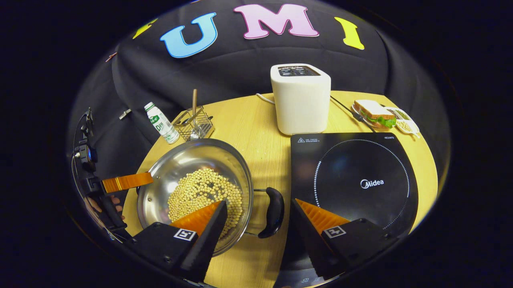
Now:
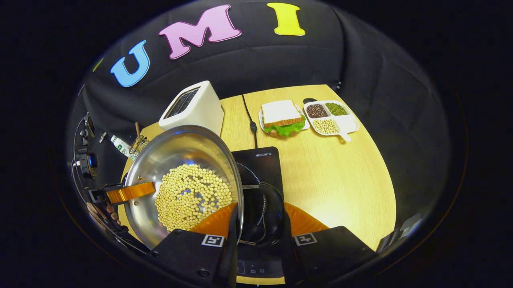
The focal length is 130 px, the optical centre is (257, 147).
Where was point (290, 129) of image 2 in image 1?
[389, 123]
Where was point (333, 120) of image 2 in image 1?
[405, 122]
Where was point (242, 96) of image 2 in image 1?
hidden
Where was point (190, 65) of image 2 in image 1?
[265, 50]
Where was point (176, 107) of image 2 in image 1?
[291, 72]
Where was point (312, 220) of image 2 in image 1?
on the gripper
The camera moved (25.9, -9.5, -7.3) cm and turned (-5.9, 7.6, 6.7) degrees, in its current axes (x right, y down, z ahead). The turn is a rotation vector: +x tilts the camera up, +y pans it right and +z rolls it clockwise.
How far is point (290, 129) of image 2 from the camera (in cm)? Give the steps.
Same point in image 1: (389, 123)
Lens distortion: too large to triangulate
Estimated depth ≈ 32.6 cm
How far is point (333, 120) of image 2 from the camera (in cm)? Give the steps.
Same point in image 1: (405, 122)
Lens distortion: too large to triangulate
Estimated depth ≈ 33.3 cm
